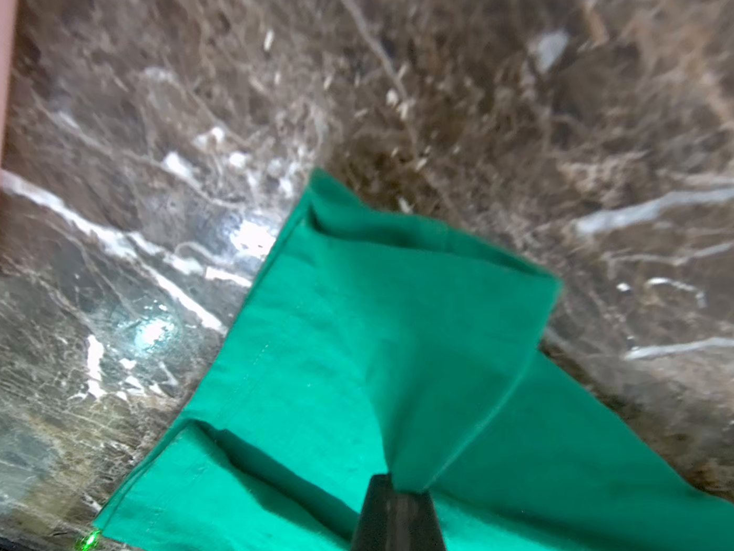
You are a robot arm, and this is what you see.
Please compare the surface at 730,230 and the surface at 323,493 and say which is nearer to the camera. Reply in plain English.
Going with the surface at 730,230.

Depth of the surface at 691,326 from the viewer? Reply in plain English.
Looks like 10.8 centimetres.

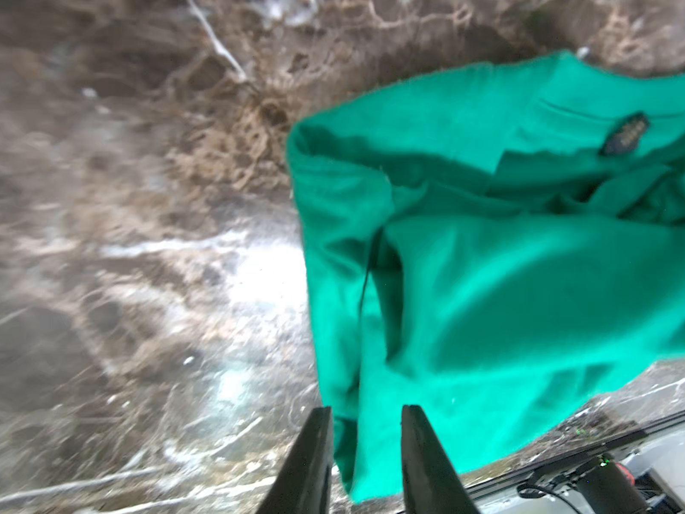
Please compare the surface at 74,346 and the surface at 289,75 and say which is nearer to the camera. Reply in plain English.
Going with the surface at 289,75.

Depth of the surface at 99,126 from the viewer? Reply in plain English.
Looks like 8.8 centimetres.

